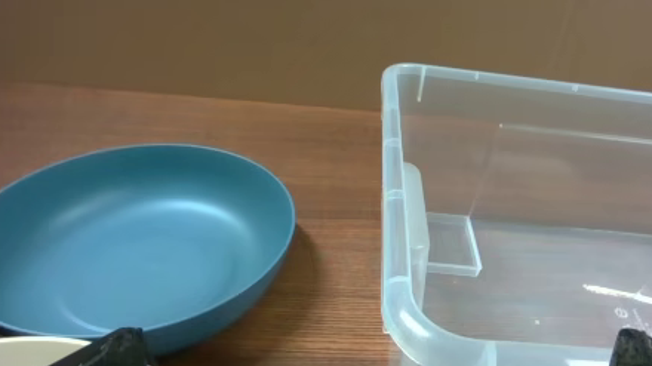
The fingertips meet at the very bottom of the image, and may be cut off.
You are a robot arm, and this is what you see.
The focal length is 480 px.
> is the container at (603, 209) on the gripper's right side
Yes.
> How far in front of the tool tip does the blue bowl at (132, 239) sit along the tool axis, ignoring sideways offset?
Approx. 23.3 cm.
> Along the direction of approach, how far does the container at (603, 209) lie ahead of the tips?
Approx. 30.3 cm.
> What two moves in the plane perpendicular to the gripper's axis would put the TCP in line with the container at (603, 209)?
19.8 cm right / 13.8 cm down.
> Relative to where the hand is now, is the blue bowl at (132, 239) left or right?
Left.
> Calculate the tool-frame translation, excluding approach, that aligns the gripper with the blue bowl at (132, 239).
18.7 cm left / 12.5 cm down.
